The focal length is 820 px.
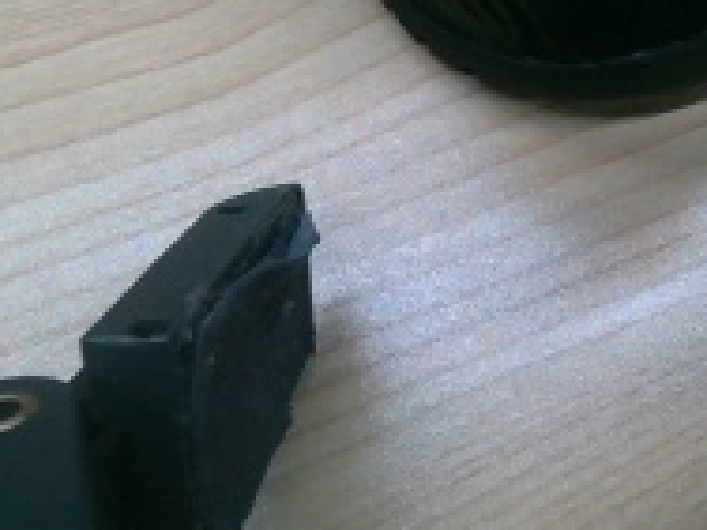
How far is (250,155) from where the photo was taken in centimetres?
12.6

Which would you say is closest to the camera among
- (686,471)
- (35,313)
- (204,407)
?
(204,407)

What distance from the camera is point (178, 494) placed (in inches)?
2.83

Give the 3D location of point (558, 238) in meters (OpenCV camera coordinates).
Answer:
(0.029, -0.004, 0.112)

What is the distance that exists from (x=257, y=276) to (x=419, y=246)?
0.041 meters

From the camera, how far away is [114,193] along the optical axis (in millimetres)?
126

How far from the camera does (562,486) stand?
0.099 meters

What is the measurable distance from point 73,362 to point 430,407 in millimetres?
47

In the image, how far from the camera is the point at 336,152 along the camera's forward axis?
0.406ft

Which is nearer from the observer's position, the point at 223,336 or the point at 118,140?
the point at 223,336

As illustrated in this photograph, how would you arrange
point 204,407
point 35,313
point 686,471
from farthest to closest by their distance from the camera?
point 35,313
point 686,471
point 204,407

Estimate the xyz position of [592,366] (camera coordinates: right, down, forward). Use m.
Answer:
(0.031, 0.013, 0.104)

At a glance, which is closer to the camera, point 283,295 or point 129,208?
point 283,295

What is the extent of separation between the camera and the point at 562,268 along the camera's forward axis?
11.0 cm

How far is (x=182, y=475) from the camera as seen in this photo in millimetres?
71

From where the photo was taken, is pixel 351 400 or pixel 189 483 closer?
pixel 189 483

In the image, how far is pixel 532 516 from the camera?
0.098 m

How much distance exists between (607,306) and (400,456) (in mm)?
33

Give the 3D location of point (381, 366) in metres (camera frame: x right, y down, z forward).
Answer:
(0.004, 0.013, 0.109)

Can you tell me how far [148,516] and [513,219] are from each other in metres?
0.063

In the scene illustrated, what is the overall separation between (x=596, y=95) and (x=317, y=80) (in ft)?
0.144

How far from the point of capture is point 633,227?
111mm

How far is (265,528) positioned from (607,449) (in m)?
0.042
